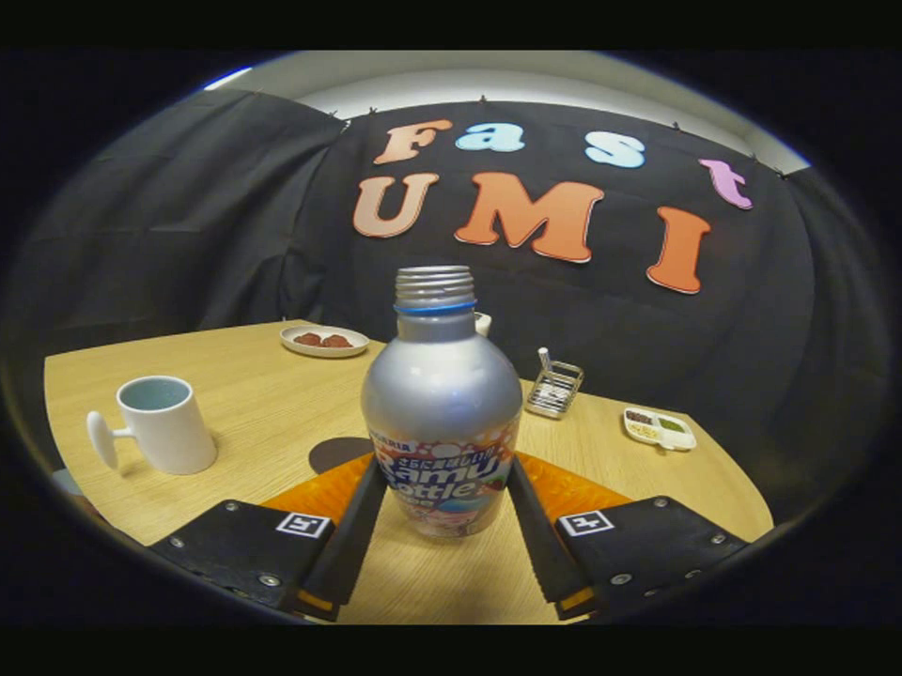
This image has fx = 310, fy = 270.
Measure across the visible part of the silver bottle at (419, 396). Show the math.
Real size ~ 5.9 cm
Edge pixels: (362, 386), (520, 414)
Size in the image = sqrt((520 - 362)**2 + (414 - 386)**2) = 160 px
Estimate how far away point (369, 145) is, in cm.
87.0
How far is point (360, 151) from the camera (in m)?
0.884
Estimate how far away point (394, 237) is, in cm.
91.2
